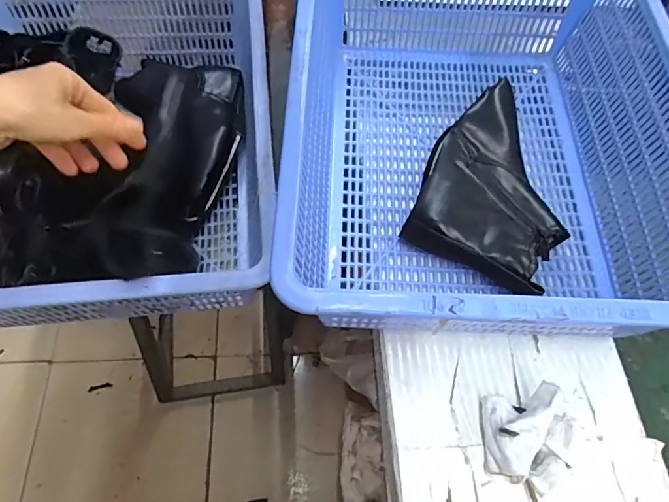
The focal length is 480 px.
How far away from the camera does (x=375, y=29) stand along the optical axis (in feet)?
2.09

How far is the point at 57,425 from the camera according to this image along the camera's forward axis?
111.5cm

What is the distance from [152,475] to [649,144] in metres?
1.12

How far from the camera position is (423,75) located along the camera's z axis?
64.0 cm

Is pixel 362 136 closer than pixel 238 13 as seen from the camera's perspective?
Yes

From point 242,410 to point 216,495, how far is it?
18.9 cm

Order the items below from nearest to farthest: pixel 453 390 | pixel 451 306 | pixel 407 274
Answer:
pixel 451 306 < pixel 453 390 < pixel 407 274

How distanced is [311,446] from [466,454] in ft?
2.49

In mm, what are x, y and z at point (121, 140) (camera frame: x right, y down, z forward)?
(-192, -100, 429)

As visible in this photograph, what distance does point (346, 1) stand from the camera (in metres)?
0.61

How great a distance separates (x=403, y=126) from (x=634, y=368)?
379mm

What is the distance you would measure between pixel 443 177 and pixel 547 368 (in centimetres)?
21.8

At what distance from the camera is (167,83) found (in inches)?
21.36

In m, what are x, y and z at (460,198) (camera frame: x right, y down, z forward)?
(0.133, -0.055, 0.500)

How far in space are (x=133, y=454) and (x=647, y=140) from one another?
1.14m

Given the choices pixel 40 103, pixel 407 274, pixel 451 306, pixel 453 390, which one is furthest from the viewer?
pixel 407 274

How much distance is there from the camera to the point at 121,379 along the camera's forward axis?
1.16 meters

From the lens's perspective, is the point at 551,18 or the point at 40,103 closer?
the point at 40,103

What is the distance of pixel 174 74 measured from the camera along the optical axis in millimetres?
544

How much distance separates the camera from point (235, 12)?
2.235ft

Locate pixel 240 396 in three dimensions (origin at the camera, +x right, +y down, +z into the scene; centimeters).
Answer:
(-23.1, 35.6, 116.7)

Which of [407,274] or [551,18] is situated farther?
[551,18]

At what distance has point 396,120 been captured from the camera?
23.86 inches
